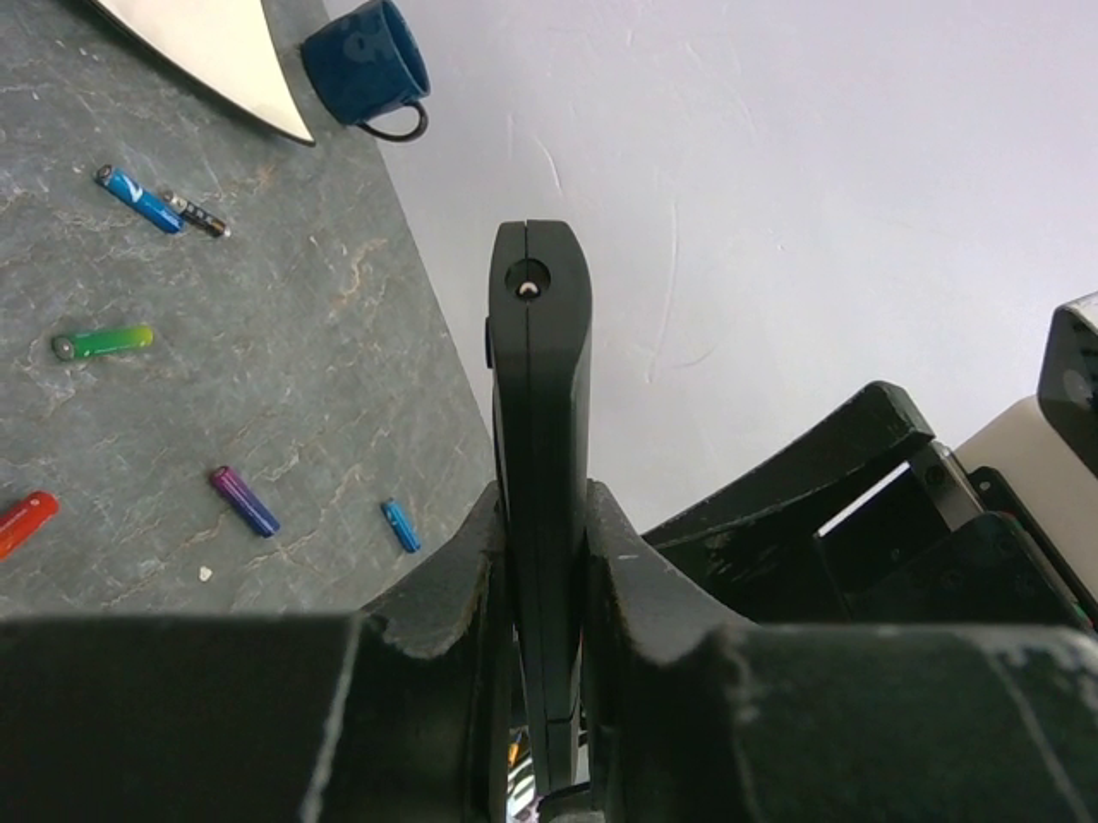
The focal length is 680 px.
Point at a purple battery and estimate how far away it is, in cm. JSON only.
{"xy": [227, 480], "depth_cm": 32.1}
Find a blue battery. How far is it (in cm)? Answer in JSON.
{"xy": [112, 179], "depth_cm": 31.4}
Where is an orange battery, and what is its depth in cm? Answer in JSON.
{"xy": [40, 506], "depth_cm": 22.7}
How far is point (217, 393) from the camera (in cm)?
34.6
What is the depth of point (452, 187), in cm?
74.7
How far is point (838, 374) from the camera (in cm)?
74.4
